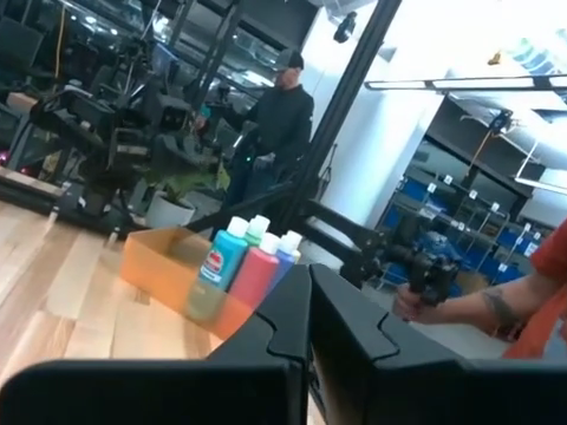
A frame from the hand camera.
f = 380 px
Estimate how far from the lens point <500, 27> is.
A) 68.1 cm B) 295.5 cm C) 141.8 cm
B)

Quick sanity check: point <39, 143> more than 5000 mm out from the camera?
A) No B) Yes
A)

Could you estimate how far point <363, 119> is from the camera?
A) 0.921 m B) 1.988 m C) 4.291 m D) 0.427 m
C)

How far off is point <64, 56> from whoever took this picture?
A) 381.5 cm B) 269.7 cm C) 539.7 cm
A)

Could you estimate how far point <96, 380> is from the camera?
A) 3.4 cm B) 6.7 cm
A)

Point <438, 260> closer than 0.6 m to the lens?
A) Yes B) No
B)

